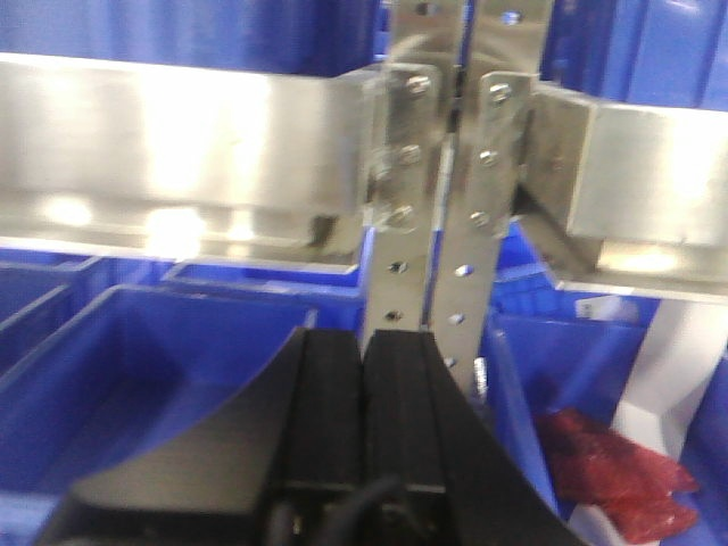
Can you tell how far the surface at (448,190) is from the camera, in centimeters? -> Approximately 43.6 centimeters.
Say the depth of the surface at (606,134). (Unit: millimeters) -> Close to 278 millimeters.
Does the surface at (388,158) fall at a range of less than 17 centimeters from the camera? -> Nope
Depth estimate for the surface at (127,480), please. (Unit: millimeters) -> Roughly 62 millimeters from the viewpoint.
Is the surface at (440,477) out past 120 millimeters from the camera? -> Nope
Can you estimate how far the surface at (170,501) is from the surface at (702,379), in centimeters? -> I'd say 103.3 centimeters.
